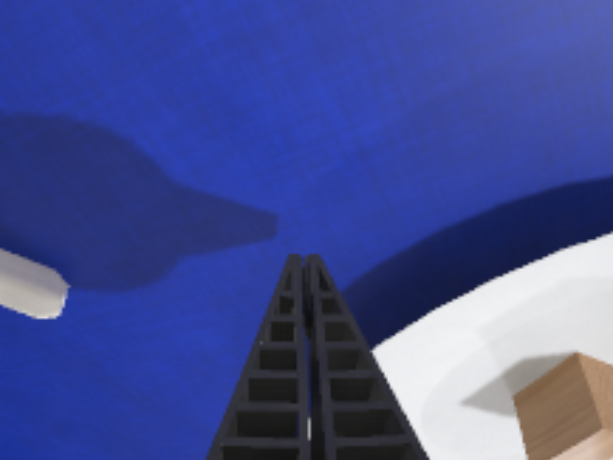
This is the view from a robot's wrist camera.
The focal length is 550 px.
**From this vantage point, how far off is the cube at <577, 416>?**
Roughly 18.4 cm.

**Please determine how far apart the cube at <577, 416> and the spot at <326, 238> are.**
Roughly 12.3 cm.

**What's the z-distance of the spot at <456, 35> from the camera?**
Roughly 11.6 cm.

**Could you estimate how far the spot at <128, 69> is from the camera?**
Roughly 12.0 cm.

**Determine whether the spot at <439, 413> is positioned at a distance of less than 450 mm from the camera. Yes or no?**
Yes.

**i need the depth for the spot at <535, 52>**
Roughly 11.9 cm.

